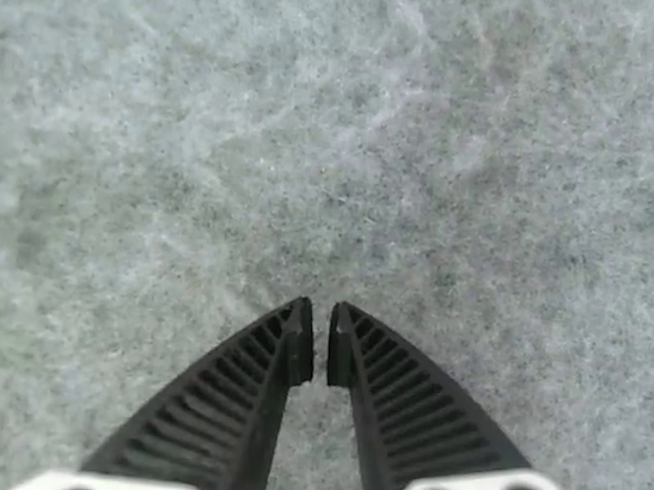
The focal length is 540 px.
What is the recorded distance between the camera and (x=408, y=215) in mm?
146

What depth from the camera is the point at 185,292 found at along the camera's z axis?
138 mm

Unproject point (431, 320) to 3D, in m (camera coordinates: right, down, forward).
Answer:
(0.028, 0.020, 0.145)

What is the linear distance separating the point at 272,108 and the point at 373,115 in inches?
1.08

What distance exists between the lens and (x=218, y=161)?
0.141 metres

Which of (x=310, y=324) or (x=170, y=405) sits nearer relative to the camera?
(x=170, y=405)

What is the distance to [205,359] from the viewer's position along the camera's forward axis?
10.4 centimetres

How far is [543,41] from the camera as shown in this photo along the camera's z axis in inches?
6.00

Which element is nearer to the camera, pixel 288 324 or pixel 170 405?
pixel 170 405

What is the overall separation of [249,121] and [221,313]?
1.99 inches

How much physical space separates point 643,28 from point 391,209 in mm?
93

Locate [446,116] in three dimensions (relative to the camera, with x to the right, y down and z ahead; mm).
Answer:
(33, -36, 148)

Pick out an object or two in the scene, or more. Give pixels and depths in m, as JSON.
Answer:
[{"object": "grey carpet", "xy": [317, 123], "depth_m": 0.144}]

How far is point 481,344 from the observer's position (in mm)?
146

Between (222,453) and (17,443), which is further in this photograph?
(17,443)

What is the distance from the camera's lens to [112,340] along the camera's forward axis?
0.447 feet

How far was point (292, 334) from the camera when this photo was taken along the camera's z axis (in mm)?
115

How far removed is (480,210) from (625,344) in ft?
0.179
